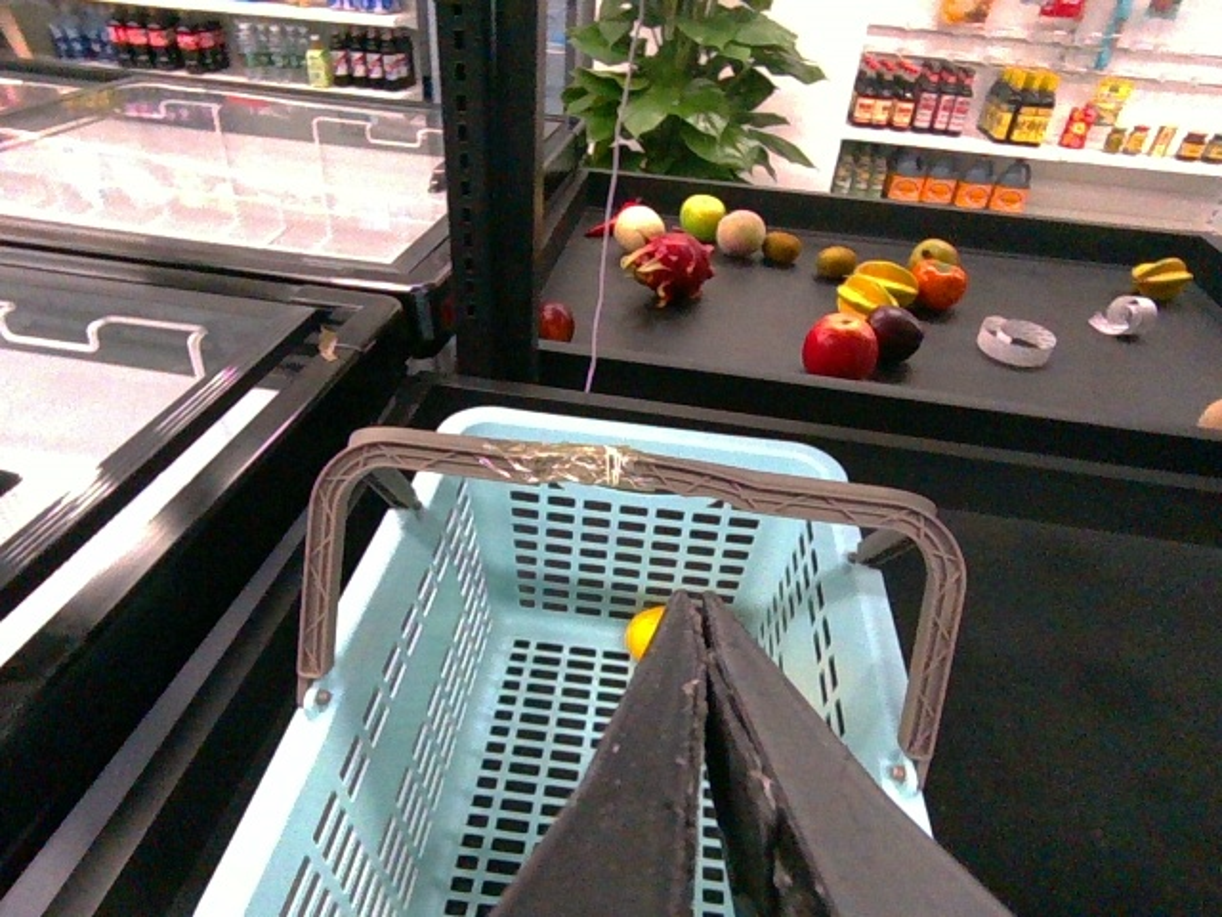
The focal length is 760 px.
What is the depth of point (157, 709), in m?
0.489
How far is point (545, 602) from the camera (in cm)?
64.6
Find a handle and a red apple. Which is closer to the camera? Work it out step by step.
Handle: pixel (379, 449), depth ≈ 33.3 cm
Red apple: pixel (842, 342), depth ≈ 100.1 cm
Compare the depths: 33.3 < 100.1
Answer: handle
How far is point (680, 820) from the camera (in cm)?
6.2
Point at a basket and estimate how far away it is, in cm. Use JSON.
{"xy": [434, 749], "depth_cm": 50.7}
